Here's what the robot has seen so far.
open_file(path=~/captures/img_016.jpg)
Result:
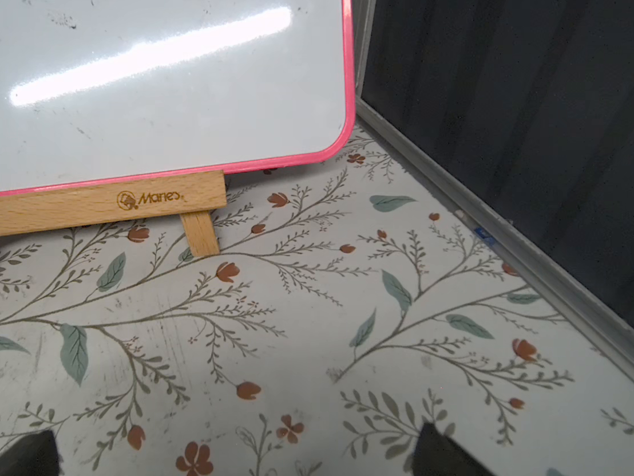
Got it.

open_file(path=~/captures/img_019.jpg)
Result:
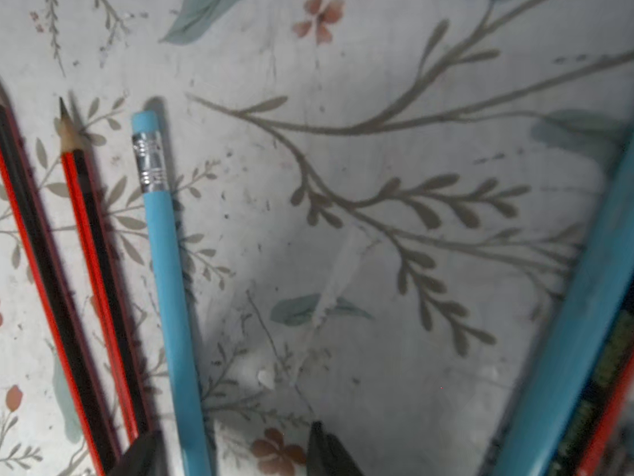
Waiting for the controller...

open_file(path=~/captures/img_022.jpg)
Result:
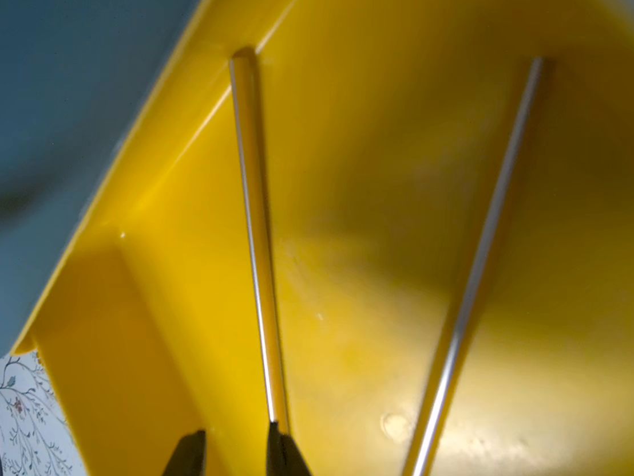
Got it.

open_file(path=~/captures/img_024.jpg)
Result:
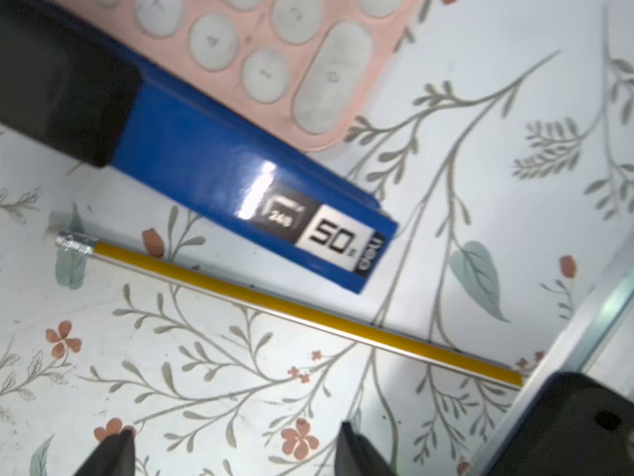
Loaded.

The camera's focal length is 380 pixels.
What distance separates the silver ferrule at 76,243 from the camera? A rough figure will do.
13 cm
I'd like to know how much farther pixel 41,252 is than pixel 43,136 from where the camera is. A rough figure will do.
5 cm
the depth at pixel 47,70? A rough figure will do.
7 cm
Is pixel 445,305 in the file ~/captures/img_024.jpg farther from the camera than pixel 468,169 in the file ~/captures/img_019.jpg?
yep
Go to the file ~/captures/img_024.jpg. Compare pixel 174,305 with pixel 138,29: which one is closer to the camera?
pixel 138,29
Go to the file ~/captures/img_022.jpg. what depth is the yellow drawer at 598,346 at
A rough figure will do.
11 cm
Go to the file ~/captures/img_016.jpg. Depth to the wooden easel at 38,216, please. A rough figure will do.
19 cm
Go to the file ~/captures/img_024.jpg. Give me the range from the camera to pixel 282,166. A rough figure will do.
10 cm
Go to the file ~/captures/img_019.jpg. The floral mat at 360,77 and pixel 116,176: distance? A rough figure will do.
7 cm
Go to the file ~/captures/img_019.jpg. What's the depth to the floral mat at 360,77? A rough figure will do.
9 cm
